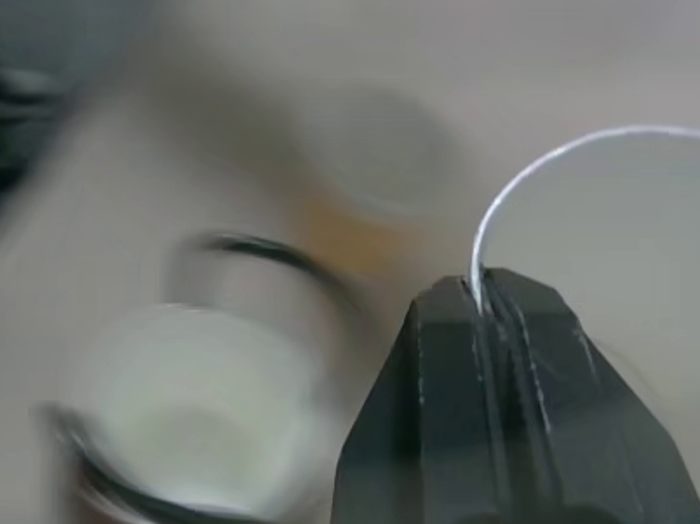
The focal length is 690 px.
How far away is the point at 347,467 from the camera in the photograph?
0.214 ft

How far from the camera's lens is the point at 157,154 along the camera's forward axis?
1.228ft

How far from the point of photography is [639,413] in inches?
2.57

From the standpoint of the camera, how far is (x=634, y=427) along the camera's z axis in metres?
0.064

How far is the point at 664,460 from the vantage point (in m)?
0.063

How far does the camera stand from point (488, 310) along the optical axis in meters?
0.082

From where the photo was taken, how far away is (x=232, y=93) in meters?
0.411

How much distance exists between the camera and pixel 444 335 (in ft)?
0.249

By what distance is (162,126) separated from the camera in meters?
0.385
